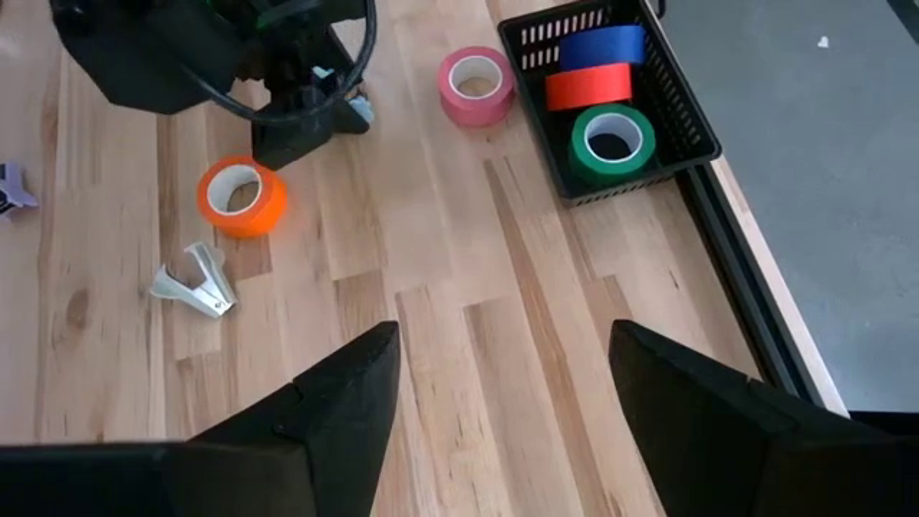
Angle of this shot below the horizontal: 71 degrees
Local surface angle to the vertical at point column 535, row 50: 12 degrees
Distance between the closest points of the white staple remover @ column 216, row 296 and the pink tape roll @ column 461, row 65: 0.21m
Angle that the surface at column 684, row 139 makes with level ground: 82 degrees
